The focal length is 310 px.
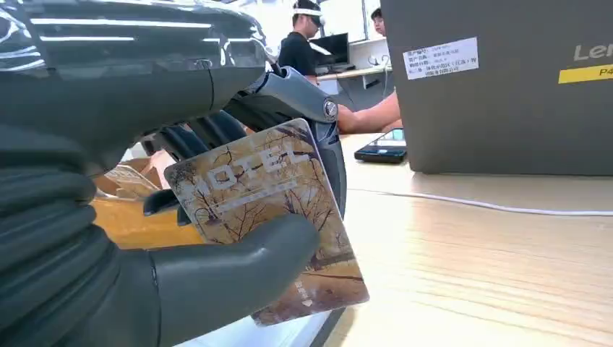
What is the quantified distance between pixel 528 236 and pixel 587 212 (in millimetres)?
63

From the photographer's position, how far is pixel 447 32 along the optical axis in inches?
11.06

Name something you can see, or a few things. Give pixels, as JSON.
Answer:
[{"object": "white sensor", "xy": [239, 335]}, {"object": "brown hotel card", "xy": [267, 217]}]

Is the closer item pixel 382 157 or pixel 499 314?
pixel 499 314

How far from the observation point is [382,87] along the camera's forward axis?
8.777ft

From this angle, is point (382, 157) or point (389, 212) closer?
point (389, 212)

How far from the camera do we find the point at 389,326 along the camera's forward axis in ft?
0.622

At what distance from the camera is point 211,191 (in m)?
0.125

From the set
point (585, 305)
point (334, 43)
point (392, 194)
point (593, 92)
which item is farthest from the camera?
point (334, 43)

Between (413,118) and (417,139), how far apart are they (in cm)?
2.8

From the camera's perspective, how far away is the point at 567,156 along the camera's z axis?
30.6cm

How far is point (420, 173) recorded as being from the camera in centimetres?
39.5

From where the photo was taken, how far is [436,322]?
0.187 metres

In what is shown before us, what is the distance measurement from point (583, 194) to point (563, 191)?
15mm

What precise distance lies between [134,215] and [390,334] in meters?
0.239

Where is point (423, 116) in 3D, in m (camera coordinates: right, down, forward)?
(0.123, -0.064, 0.339)

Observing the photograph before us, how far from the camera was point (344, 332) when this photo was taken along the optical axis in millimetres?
190

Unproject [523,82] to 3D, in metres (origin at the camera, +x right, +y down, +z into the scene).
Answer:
(0.195, -0.085, 0.281)
